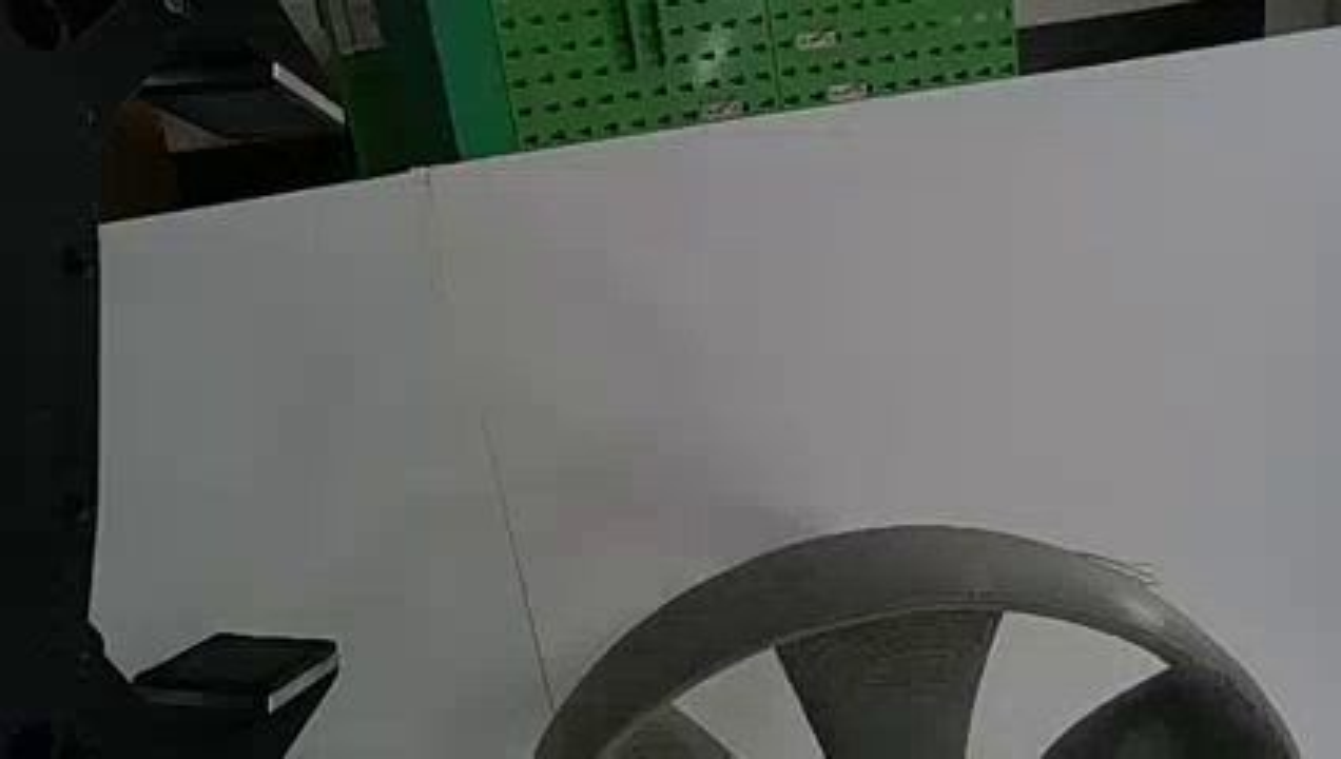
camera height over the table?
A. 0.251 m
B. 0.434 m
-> B
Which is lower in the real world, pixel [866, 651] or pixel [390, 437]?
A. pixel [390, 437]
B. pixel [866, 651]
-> A
